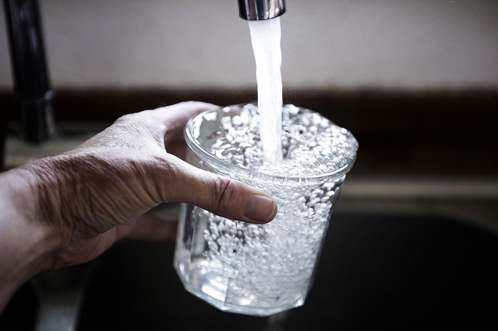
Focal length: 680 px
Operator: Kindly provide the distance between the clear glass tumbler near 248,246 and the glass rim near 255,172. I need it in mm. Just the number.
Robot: 43
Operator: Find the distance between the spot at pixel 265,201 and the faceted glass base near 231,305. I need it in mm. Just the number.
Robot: 71
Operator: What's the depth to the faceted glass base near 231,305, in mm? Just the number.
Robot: 363
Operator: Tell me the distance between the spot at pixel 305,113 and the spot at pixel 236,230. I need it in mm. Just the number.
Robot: 88
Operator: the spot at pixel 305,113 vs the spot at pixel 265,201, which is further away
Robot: spot at pixel 305,113
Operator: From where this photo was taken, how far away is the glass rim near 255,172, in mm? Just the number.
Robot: 327
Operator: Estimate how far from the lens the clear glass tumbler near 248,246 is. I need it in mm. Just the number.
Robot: 346
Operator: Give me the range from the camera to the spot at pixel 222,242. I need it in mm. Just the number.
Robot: 353
